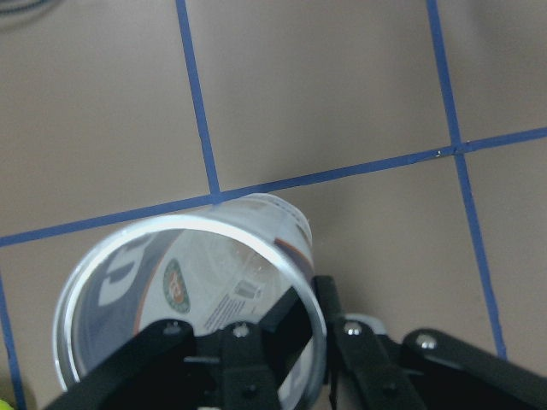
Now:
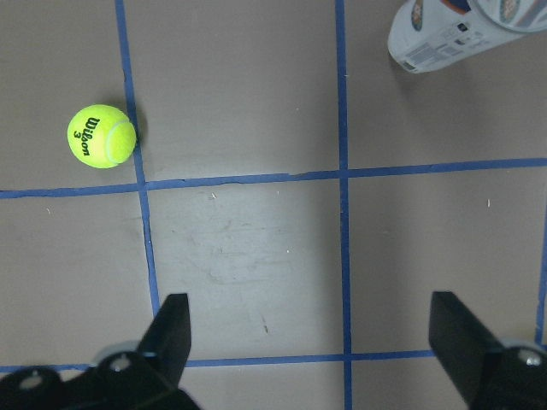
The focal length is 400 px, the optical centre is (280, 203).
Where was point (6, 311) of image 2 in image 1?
out of view
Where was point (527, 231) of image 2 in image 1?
out of view
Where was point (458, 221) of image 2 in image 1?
out of view
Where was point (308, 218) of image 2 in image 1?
out of view
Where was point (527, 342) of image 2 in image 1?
out of view
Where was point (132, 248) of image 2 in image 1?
out of view
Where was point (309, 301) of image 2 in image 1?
out of view
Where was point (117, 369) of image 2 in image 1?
on the gripper
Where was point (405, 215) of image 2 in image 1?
out of view
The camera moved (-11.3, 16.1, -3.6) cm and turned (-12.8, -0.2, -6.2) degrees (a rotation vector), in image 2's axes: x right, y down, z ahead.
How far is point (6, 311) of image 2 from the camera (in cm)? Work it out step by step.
Same point in image 1: out of view, so can't triangulate
Depth ≈ 51.3 cm
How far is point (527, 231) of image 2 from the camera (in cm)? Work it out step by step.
Same point in image 1: out of view, so can't triangulate
Depth ≈ 47.4 cm
